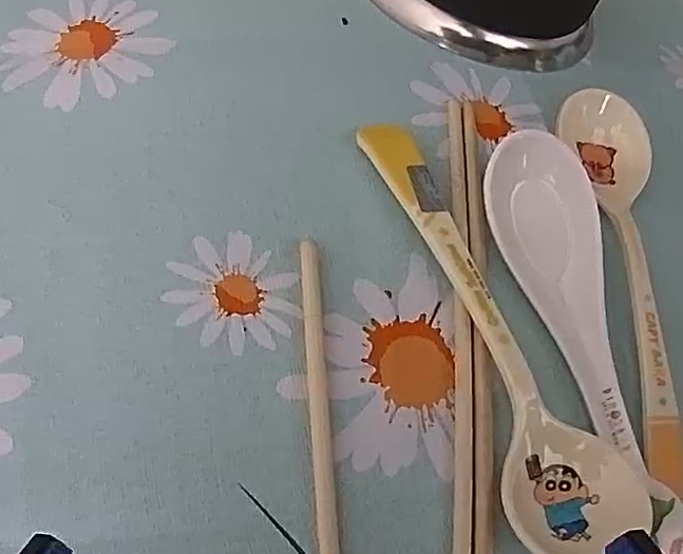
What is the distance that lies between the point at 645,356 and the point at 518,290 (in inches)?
1.81

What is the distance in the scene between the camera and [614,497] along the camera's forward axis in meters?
0.17

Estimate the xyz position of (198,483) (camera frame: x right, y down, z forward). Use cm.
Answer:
(-3.6, 5.1, 15.4)

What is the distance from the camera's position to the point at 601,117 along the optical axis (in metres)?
0.23

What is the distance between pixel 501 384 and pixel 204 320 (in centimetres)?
8.7

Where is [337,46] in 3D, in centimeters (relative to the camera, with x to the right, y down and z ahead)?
(-0.2, -8.7, 23.6)

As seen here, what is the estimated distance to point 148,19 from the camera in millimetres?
225

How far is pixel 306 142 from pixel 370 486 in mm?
111

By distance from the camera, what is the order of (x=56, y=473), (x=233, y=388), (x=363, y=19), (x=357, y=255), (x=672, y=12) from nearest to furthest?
(x=56, y=473) < (x=233, y=388) < (x=357, y=255) < (x=363, y=19) < (x=672, y=12)

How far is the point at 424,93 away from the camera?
0.769 ft

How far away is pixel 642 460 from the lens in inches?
6.76

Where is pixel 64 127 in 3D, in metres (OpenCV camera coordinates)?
(-0.089, -0.051, 0.195)

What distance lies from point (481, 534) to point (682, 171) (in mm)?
183

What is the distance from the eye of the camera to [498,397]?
18.2cm

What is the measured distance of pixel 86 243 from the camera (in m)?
0.18

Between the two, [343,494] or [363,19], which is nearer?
[343,494]

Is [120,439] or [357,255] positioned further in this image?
[357,255]

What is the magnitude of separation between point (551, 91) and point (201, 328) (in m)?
0.17

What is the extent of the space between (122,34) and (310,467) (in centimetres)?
16.7

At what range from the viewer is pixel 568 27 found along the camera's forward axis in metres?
0.25

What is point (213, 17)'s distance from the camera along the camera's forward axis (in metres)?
0.23

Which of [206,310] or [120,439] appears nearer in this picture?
[120,439]

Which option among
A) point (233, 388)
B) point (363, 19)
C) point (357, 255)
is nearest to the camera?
point (233, 388)
